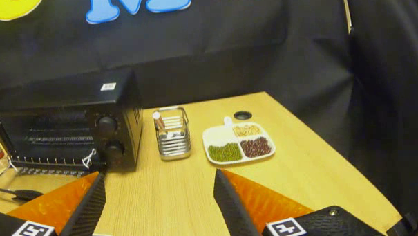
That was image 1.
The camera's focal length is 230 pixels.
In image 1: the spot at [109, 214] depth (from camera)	331 mm
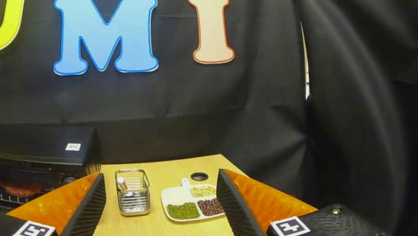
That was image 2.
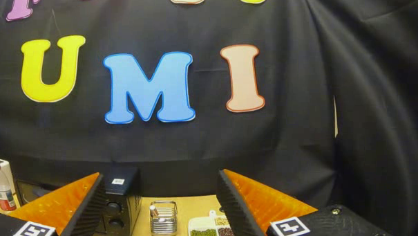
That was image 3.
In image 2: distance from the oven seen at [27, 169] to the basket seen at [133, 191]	215 mm
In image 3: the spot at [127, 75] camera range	750 mm
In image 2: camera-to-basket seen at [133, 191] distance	417 mm
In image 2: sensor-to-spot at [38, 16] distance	455 mm
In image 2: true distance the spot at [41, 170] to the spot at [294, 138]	859 mm
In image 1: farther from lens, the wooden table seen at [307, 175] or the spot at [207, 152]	the spot at [207, 152]
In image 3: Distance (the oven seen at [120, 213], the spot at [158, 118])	412 mm
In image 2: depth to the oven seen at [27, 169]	287 mm
